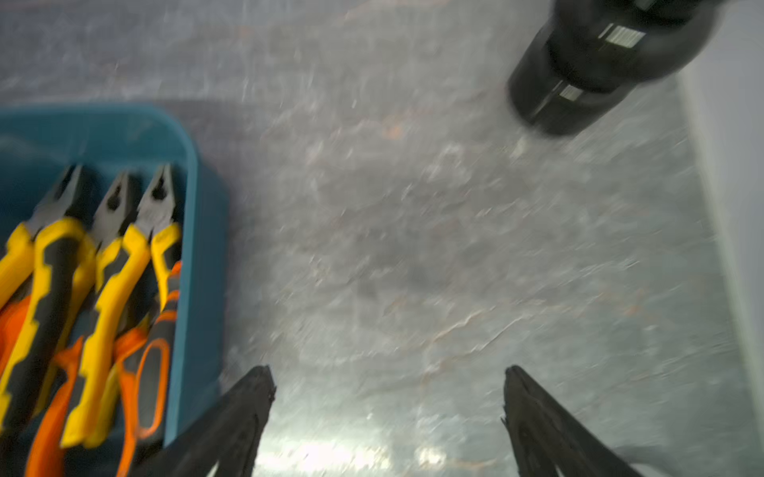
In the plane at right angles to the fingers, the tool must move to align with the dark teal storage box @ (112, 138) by 21.2 centimetres left and 5.6 centimetres up.
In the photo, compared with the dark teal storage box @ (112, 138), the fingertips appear lower.
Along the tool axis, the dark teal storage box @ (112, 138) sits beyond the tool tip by 15.1 centimetres.
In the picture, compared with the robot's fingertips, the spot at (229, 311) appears higher.
